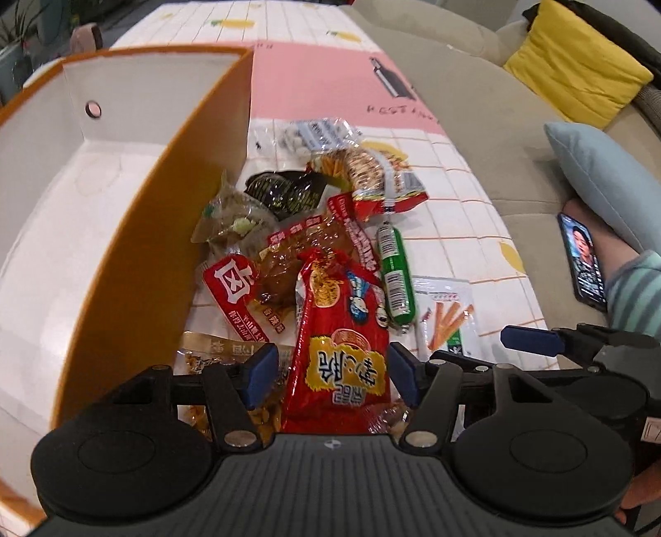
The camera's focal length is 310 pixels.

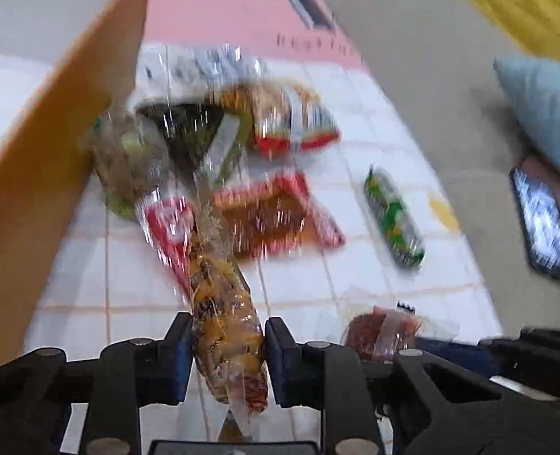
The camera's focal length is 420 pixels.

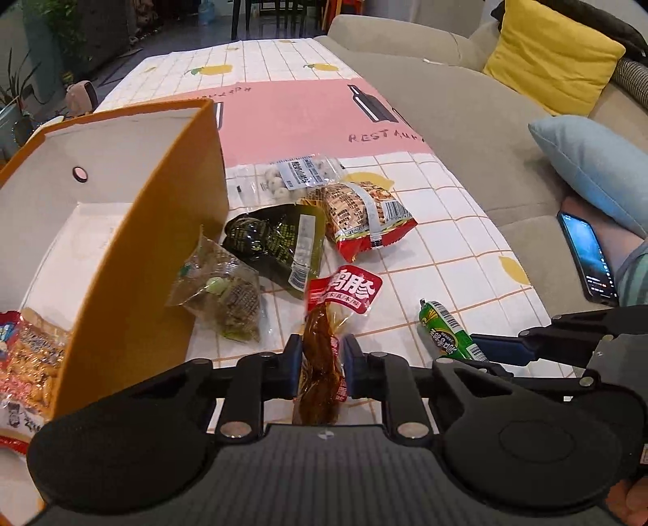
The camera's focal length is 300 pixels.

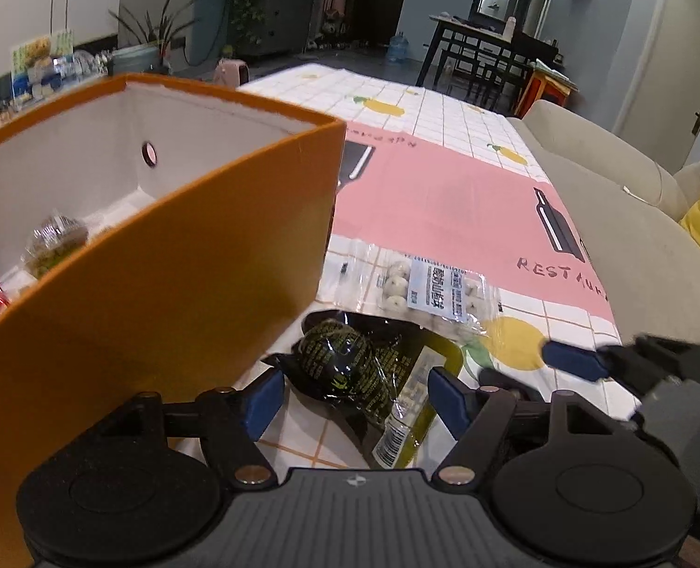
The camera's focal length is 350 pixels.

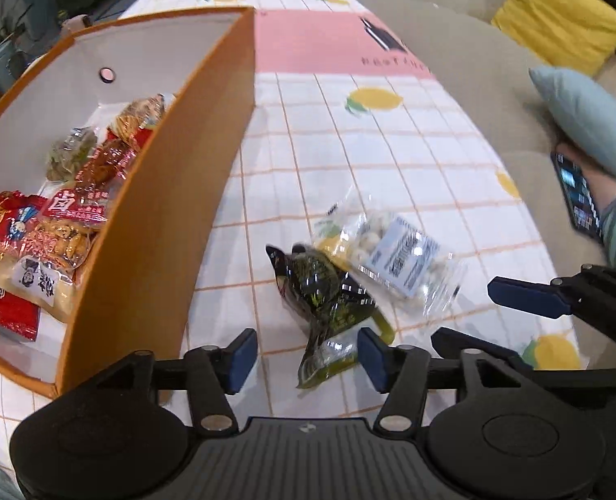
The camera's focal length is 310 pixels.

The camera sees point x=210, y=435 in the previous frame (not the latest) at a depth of 7.2 cm.
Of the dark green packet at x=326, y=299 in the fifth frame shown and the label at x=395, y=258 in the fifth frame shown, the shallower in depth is the dark green packet.
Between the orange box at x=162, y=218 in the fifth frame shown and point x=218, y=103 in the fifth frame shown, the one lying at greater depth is point x=218, y=103 in the fifth frame shown.
